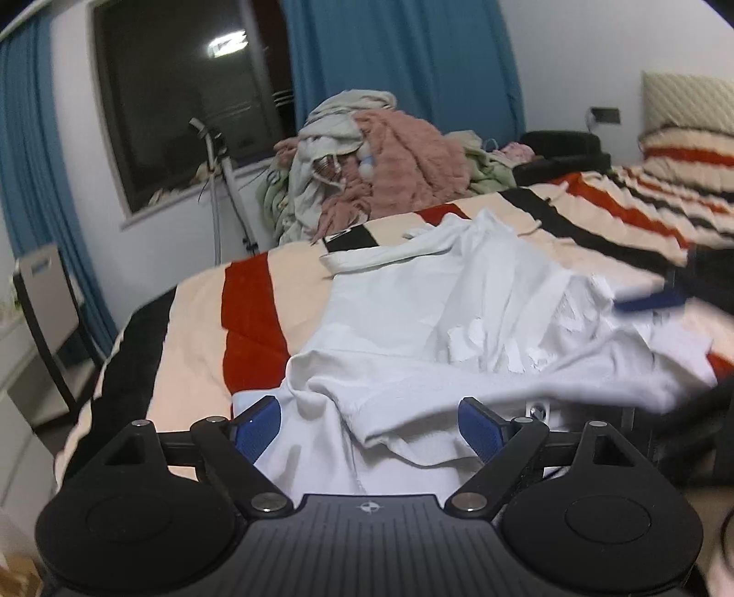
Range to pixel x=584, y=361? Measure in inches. approx. 7.7 in
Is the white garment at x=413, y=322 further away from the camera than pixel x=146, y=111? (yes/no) no
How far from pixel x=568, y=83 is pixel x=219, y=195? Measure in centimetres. approx. 191.2 cm
